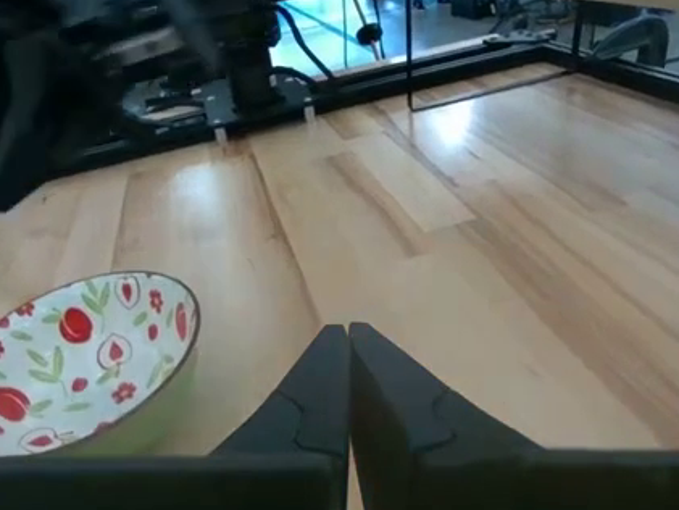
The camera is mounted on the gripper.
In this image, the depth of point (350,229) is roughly 40 centimeters.
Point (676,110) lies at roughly 50 centimeters from the camera.
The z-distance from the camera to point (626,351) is 27 centimeters.
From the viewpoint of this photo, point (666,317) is 29 centimeters away.
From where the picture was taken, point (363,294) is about 33 centimeters away.
